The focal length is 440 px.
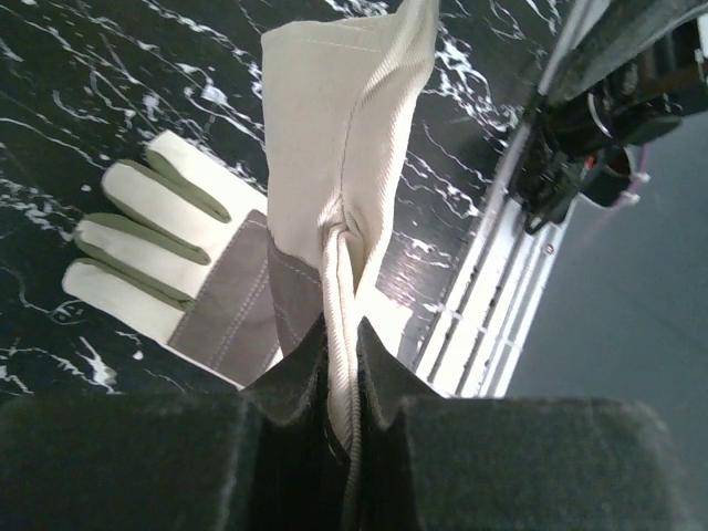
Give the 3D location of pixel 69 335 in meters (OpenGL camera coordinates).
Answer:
(-0.189, -0.045, -0.294)

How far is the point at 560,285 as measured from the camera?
43.4 cm

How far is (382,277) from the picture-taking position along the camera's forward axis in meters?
0.38

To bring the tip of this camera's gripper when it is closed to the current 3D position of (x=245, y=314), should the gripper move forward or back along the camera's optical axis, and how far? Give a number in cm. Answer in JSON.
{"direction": "forward", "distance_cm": 17.8}

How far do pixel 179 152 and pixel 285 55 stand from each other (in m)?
0.19

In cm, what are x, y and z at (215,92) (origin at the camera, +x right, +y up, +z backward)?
(-10.6, 14.3, -34.9)

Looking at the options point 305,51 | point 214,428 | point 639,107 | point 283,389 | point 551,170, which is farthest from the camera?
point 551,170

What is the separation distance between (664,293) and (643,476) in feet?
1.84

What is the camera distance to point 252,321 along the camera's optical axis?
0.33 meters

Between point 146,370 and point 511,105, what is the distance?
421mm

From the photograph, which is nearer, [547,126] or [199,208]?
[199,208]

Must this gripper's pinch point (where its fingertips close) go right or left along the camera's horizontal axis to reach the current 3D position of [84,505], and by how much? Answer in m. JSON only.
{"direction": "left", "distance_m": 0.017}

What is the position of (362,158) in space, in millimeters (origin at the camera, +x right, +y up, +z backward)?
(5, 32, -126)

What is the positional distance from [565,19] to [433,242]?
330 mm

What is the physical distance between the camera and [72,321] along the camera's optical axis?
296mm

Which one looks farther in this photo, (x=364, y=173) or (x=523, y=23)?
(x=523, y=23)

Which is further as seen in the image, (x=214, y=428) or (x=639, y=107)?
(x=639, y=107)

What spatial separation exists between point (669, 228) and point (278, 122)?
0.52 m

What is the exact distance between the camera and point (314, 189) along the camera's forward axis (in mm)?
140

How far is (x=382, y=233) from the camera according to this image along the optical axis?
121 mm

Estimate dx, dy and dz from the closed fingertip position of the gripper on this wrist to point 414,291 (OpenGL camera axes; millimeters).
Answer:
(61, -1, -234)

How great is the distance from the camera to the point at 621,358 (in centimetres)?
44.6

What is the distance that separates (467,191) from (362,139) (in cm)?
31.3

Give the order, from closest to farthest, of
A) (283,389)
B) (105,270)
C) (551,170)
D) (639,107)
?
(283,389) → (105,270) → (639,107) → (551,170)

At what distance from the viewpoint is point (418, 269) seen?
0.39m

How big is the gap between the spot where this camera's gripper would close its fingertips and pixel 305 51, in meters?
0.10

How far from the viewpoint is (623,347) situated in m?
0.45
